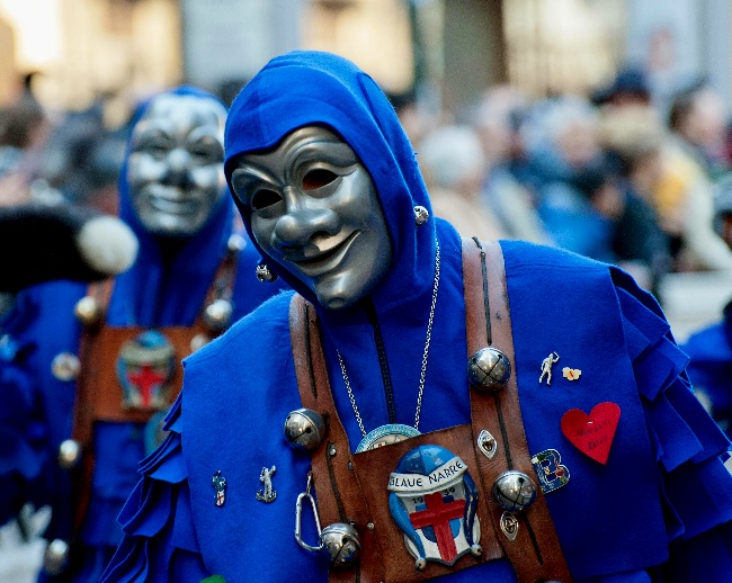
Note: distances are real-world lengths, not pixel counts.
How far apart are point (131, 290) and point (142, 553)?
121 inches

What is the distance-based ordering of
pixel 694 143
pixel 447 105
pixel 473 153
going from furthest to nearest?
pixel 447 105 → pixel 694 143 → pixel 473 153

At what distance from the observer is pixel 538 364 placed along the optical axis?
236 inches

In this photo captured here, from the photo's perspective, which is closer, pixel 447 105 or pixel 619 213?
pixel 619 213

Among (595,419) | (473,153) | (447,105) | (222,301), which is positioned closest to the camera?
(595,419)

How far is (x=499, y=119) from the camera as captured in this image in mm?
18406

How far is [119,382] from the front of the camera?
29.8ft

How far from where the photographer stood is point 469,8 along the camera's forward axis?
34750 mm

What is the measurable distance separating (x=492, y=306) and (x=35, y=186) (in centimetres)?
917

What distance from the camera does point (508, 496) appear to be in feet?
19.0

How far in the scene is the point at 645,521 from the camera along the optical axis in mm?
5809

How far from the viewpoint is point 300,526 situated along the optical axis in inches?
235

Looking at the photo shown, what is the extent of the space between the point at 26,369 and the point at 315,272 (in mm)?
3513

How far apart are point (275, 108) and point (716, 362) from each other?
132 inches

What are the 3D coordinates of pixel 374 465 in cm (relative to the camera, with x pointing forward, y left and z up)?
(597, -2, -36)

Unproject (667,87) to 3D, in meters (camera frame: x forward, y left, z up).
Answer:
(25.44, -2.64, 1.79)

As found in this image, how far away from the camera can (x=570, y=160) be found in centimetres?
1645

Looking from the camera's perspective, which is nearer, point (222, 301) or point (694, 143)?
point (222, 301)

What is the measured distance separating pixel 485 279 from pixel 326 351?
39cm

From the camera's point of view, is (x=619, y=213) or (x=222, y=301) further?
(x=619, y=213)

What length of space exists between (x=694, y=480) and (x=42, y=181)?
32.7 ft

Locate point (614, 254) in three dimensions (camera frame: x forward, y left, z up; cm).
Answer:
(1559, -133, 20)

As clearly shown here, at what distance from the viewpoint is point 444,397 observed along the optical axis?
19.9 ft
